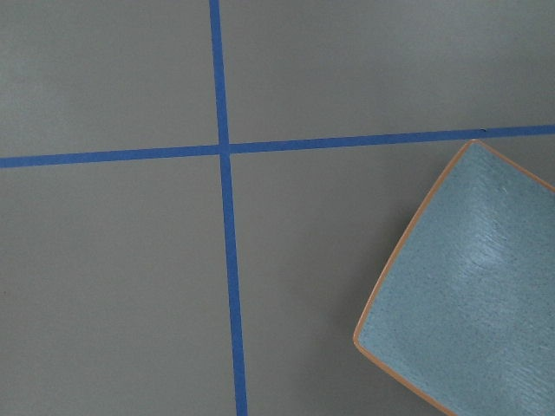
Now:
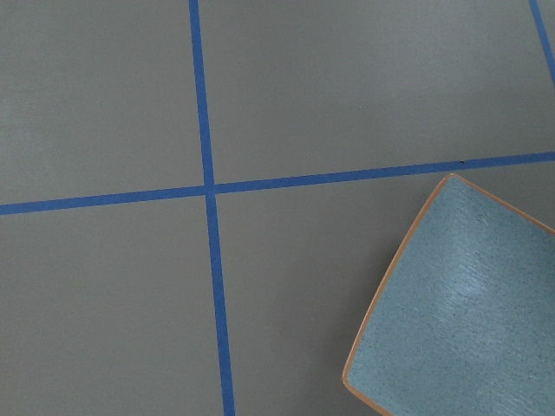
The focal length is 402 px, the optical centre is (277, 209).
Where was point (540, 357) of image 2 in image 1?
[552, 328]
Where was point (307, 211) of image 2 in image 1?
[322, 174]
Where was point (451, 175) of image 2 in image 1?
[473, 141]
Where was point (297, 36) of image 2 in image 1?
out of view
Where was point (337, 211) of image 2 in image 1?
[353, 176]
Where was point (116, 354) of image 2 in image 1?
[128, 309]
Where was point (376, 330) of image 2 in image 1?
[389, 294]
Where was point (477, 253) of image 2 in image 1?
[495, 222]
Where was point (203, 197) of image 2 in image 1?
[217, 156]
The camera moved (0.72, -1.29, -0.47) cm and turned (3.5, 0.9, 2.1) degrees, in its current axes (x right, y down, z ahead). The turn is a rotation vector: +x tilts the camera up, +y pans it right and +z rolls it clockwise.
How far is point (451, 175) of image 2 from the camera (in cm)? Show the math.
Match in image 1: (473, 141)
Lens distortion: small
Corrected for the turn = (473, 141) rotated by (-3.5, -0.9, -2.1) degrees = (461, 160)
Shift in y = 160 - 175 = -15 px
Pixels from centre = 160 - 209 = -49 px
Depth = (focal length * move down - pixels from centre * move ahead) / shift = (402 * (-1.29) - (-49) * (-0.47)) / (-15) = (-518.58 - 23.03) / (-15) = -541.61 / (-15) = 36.1 cm
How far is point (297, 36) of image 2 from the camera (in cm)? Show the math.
Match in image 1: out of view, so can't triangulate
Depth by eye ~ 45.0 cm
